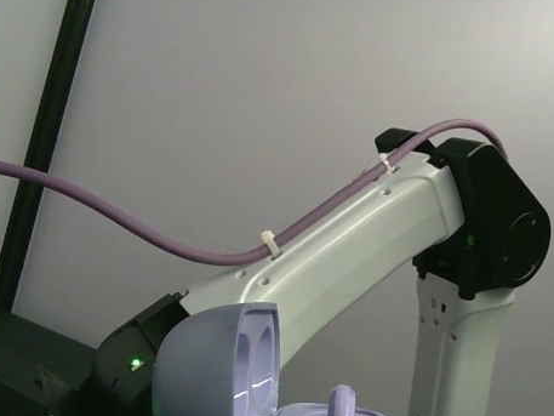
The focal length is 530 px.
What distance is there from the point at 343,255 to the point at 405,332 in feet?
1.634

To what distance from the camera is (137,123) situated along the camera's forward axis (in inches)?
34.93

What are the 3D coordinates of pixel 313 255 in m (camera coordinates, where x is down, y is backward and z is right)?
(0.027, -0.299, 0.021)

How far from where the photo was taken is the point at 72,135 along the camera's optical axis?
0.925m

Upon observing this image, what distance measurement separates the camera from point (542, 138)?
0.699m

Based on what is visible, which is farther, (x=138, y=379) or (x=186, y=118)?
(x=186, y=118)

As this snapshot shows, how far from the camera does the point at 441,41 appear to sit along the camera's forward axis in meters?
0.742

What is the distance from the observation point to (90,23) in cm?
91.7

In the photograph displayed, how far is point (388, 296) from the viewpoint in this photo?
762 mm

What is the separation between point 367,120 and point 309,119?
0.290 feet

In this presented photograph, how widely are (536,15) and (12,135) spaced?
2.678 feet

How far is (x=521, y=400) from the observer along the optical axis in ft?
2.313

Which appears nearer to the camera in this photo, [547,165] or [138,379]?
[138,379]

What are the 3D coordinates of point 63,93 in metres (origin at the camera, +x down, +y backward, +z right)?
(-0.189, -0.918, -0.352)

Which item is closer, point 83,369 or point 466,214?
point 466,214

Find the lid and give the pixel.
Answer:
(217, 392)

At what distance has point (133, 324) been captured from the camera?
303 mm

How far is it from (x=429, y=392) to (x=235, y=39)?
24.55 inches
